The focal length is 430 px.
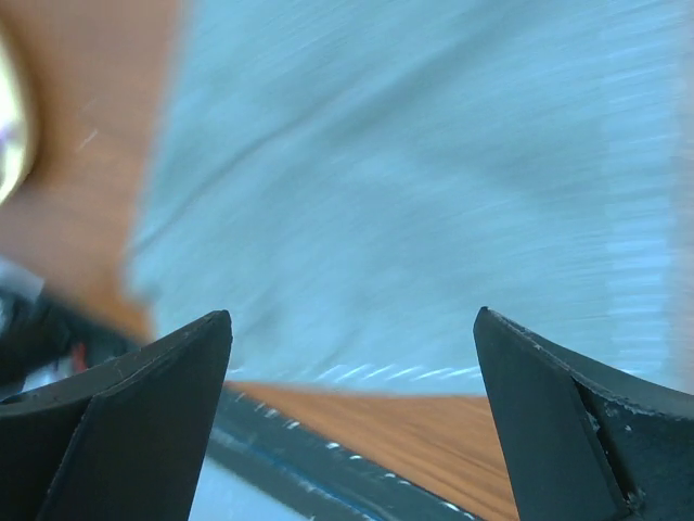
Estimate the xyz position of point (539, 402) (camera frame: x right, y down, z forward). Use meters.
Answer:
(0.044, 0.032, 0.102)

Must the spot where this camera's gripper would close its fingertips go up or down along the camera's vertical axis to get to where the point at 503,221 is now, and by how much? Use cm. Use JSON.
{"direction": "up", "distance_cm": 4.6}

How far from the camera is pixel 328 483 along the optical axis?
40.9cm

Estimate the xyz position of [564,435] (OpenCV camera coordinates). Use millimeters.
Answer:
(44, 36, 90)

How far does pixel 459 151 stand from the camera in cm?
26.1

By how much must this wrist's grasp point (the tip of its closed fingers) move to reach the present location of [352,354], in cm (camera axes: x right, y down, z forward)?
(-0.1, 5.3, 19.8)

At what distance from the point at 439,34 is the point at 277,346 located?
271 millimetres

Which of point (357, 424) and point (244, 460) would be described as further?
point (244, 460)

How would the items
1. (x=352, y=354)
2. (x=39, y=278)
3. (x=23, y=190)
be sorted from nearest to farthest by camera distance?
(x=352, y=354) → (x=23, y=190) → (x=39, y=278)

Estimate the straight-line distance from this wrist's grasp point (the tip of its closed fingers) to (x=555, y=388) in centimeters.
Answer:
7.3

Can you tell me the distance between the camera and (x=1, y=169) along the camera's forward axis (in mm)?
416

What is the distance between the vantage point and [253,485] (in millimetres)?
457

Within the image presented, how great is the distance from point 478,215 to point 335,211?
0.329 ft

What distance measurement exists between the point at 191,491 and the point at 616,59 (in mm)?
264

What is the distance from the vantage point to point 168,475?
10.3cm

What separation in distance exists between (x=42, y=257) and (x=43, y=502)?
19.89 inches

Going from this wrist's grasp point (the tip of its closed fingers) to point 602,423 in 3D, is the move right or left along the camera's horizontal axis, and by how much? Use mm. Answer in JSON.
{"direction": "right", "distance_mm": 45}

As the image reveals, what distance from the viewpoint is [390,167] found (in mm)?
281

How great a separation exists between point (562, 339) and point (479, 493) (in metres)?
0.159

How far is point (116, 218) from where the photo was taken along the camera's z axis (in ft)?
1.316

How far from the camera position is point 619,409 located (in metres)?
0.071

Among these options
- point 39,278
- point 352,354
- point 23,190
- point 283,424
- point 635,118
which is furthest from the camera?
point 39,278

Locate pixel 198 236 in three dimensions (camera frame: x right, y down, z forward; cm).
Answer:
(-13.5, -2.7, 36.8)

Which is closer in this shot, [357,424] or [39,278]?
[357,424]

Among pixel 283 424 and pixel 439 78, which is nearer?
pixel 439 78

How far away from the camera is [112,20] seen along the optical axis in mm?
326

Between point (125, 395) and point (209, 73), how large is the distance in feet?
0.941
